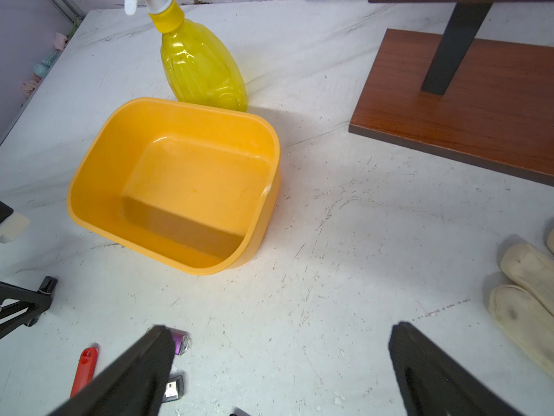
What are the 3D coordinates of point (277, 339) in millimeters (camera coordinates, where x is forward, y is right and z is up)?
(241, 1, -125)

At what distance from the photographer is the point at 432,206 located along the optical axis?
0.807 feet

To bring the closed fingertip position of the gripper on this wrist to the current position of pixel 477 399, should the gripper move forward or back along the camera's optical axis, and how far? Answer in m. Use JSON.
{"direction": "back", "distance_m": 0.035}

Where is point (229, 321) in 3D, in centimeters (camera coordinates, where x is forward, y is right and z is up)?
(25.7, -5.2, -11.5)

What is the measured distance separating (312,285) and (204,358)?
136 mm

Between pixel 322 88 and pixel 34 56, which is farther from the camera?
pixel 34 56

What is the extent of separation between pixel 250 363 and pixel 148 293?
149 mm

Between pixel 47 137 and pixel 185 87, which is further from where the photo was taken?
pixel 47 137

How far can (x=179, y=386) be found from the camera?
243mm

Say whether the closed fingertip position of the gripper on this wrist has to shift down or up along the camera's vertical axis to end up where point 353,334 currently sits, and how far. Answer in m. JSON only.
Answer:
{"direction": "down", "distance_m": 0.065}

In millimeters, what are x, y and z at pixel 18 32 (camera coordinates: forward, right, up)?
(523, -582, 368)

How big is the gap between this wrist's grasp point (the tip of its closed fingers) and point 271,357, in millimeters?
167

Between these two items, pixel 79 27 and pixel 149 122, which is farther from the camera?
pixel 79 27

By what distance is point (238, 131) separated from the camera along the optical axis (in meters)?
0.288

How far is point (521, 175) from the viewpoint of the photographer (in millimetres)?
230

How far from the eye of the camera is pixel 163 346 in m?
0.091

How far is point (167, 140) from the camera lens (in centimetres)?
36.2

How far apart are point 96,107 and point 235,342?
46.8 cm

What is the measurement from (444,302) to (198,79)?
34.4 centimetres

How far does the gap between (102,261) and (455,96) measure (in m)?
0.483

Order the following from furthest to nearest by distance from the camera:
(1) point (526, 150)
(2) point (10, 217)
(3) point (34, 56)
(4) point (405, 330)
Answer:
(3) point (34, 56)
(2) point (10, 217)
(1) point (526, 150)
(4) point (405, 330)

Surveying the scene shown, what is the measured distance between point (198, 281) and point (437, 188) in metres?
0.288

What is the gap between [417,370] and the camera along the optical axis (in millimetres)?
79

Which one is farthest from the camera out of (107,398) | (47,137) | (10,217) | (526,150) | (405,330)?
(47,137)

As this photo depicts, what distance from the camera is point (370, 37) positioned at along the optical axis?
33.7 centimetres

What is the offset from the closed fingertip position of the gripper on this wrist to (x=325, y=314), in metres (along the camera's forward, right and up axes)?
(0.141, 0.048, -0.051)

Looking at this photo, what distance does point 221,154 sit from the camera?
0.329 meters
